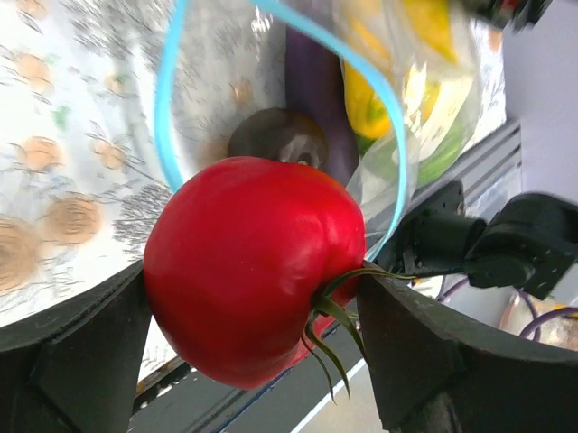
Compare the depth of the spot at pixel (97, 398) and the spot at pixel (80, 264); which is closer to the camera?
That would be the spot at pixel (97, 398).
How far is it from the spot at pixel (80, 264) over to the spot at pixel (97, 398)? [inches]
Close to 5.7 inches.
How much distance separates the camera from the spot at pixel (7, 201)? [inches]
Roughly 7.4 inches from the viewpoint.
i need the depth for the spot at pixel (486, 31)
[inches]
Estimated at 20.5 inches.
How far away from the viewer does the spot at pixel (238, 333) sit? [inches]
Close to 4.4 inches.
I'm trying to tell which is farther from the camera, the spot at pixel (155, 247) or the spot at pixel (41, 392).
The spot at pixel (155, 247) is deeper.
